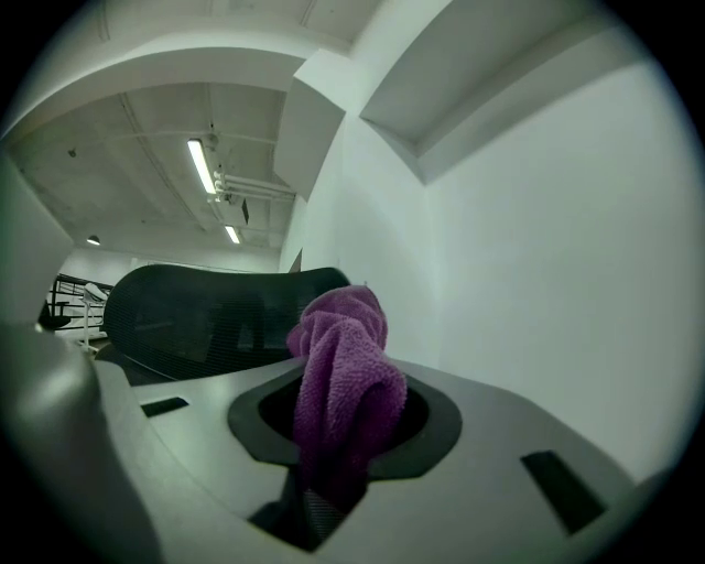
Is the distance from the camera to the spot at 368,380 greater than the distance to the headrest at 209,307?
No.
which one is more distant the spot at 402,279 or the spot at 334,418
spot at 402,279
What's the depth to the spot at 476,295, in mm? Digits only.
229
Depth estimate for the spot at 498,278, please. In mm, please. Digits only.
199
